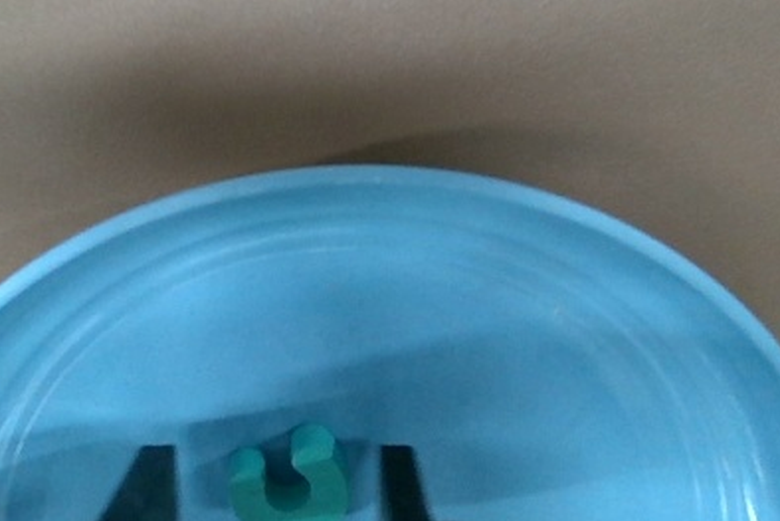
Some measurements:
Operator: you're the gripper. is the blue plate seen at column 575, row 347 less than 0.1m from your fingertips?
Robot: Yes.
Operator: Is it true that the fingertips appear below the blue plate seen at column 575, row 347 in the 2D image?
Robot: Yes.
